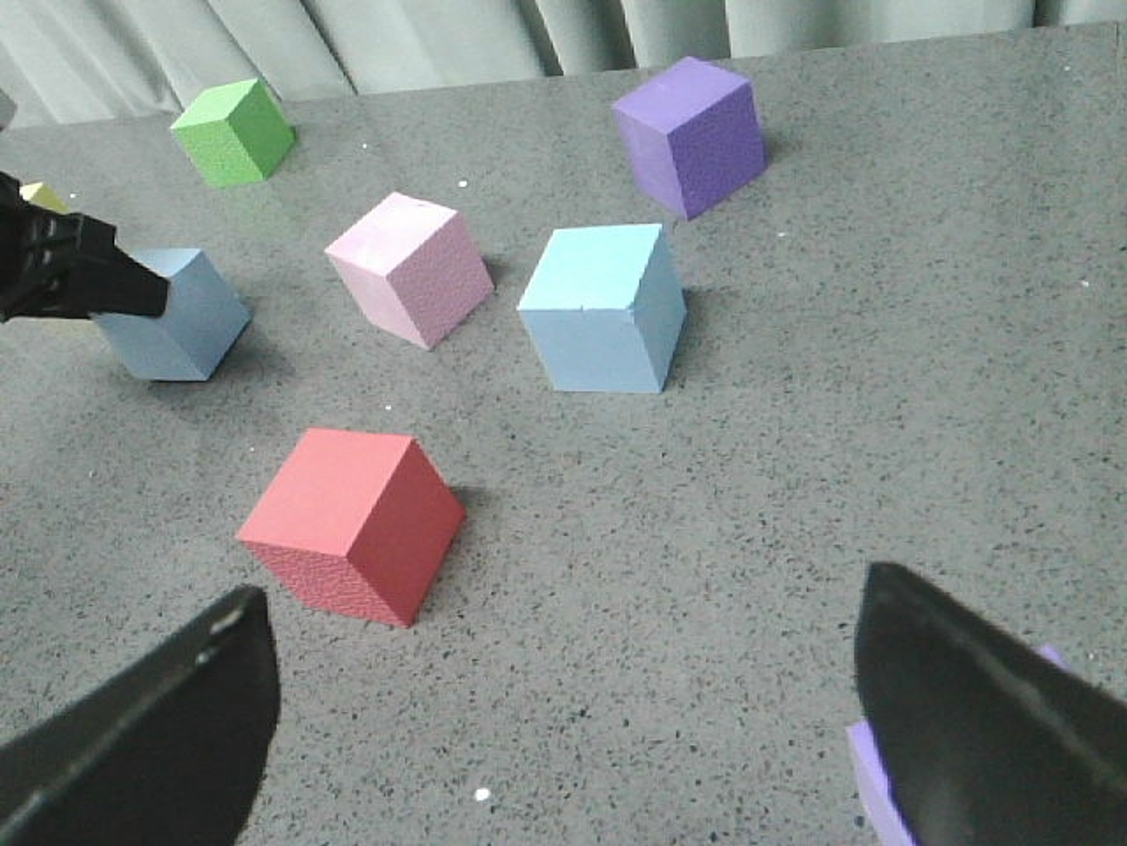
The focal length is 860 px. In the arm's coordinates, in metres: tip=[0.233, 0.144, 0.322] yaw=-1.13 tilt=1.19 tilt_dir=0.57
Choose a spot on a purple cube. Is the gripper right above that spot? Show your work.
Purple cube: at (687, 124)
Spot straight below the gripper: below the picture
Error right in the picture ~ 0.029 m
Error up in the picture ~ 0.393 m
Picture right, in the arm's axes = (cos(yaw), sin(yaw)) = (cos(-1.13), sin(-1.13)) = (0.427, -0.904)
Picture up, in the arm's axes = (-sin(yaw), cos(yaw)) = (0.904, 0.427)
Move = error right * picture right + error up * picture up = 0.029 * (0.427, -0.904) + 0.393 * (0.904, 0.427) = (0.368, 0.142) m
New position = tip + move = (0.233, 0.144) + (0.368, 0.142) = (0.601, 0.286) m
Length of the move = sqrt(0.368**2 + 0.142**2) = 0.394 m
Lined up (within 0.02 m)? 0.394 >= 0.02, so no
